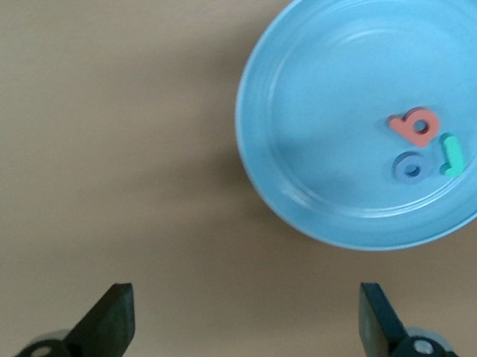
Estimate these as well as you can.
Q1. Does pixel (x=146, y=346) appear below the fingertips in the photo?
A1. Yes

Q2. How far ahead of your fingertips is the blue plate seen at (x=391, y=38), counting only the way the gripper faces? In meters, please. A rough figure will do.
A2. 0.10 meters

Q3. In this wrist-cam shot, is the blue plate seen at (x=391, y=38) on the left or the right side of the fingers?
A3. Right

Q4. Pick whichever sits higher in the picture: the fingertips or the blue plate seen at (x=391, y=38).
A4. The blue plate seen at (x=391, y=38)

